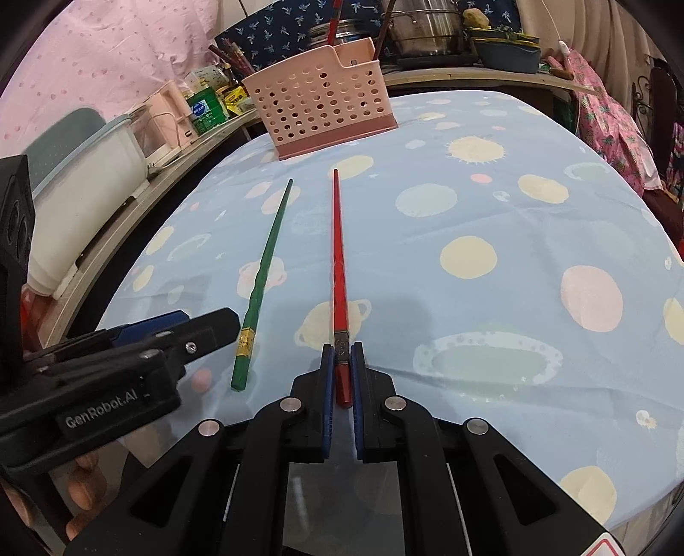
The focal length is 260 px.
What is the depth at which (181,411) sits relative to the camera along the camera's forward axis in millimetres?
138

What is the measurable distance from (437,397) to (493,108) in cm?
43.8

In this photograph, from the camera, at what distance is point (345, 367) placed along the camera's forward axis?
12.2cm

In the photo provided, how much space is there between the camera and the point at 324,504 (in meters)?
0.09

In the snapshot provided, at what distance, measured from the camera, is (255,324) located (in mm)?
164

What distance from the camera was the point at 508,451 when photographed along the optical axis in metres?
0.05

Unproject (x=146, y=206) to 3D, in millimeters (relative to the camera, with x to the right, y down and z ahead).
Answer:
(-351, -143, 359)

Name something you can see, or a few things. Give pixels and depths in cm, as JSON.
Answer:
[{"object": "red chopstick", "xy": [339, 261], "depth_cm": 17.3}, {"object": "pink perforated utensil basket", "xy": [321, 111], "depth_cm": 30.3}]

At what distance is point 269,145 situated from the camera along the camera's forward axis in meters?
0.46

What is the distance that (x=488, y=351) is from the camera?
0.356 feet

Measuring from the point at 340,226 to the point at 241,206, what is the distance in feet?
0.54

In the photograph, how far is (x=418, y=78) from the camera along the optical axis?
1.659 ft

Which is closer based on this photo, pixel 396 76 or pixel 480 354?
pixel 480 354

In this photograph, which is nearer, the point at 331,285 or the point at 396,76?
the point at 331,285

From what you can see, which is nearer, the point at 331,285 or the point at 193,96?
the point at 331,285

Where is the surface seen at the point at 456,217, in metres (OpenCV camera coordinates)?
(0.080, -0.050, 0.171)

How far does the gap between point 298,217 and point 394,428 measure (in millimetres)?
202

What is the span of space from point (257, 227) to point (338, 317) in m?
0.15
